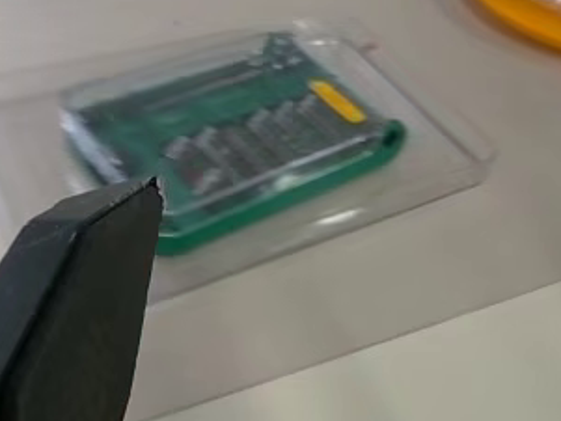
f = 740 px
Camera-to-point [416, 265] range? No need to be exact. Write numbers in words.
Thirty-four centimetres.
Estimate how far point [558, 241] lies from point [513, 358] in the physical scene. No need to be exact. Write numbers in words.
Eight centimetres.
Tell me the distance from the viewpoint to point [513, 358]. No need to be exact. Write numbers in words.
Thirty-one centimetres.
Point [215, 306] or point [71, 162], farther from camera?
Point [71, 162].
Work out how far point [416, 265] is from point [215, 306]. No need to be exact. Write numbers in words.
Ten centimetres.
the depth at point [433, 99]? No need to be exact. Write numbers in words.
Forty-four centimetres.
